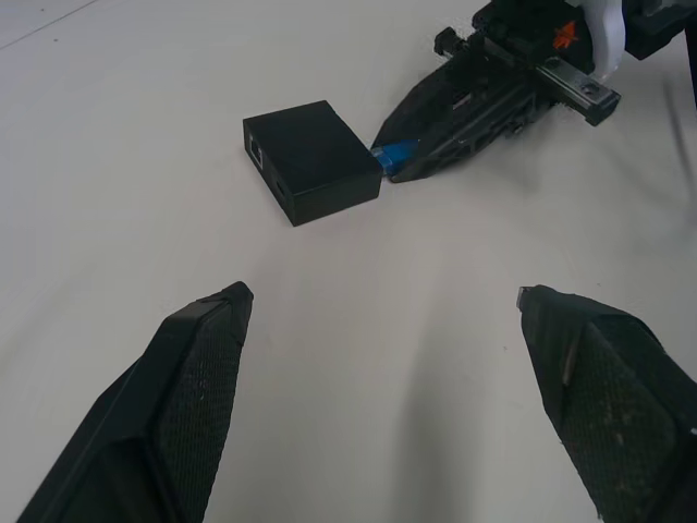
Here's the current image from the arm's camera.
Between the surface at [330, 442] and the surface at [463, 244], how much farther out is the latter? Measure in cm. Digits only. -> 5.5
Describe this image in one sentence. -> A wrist-camera view over a white surface shows a small black box with a port on its side, another black gripper touching its corner with a blue piece at the tip, and two dark gripper fingers in the foreground.
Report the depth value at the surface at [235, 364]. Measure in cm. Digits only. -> 9.3
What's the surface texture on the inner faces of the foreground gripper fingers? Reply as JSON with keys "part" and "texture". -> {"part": "inner faces of foreground gripper fingers", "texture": "fine grid-like texture"}
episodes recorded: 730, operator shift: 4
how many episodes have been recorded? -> 730 episodes
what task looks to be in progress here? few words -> Handling a small black box
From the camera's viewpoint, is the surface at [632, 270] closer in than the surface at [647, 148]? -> Yes
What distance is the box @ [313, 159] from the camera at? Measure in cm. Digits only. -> 18.9
